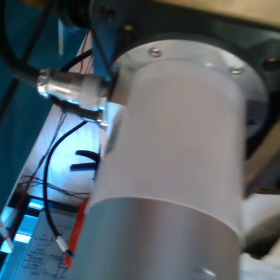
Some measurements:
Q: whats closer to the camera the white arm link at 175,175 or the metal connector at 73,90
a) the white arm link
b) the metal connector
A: a
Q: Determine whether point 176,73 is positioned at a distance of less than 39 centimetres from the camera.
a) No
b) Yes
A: b
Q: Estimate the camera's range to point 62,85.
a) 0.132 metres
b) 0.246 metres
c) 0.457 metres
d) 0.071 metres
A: b
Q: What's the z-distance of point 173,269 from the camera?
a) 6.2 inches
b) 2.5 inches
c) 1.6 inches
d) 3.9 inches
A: a
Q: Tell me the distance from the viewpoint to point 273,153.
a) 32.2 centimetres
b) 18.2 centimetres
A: a
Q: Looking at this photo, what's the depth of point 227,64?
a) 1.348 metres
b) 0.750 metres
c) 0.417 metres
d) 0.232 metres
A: d
